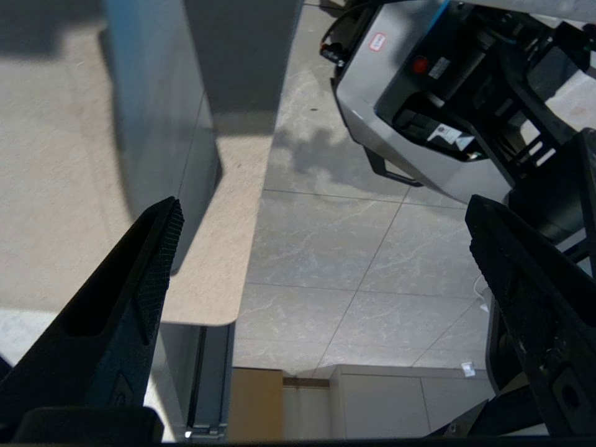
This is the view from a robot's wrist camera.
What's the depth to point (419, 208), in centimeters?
About 141.1 centimeters.
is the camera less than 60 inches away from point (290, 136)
yes
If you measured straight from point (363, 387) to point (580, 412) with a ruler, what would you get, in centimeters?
I'd say 262.6 centimeters.
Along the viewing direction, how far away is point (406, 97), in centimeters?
Depth: 80.6 centimeters.
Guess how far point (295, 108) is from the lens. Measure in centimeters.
It's 109.7 centimeters away.
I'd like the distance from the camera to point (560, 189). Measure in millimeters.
Depth: 620 millimeters.
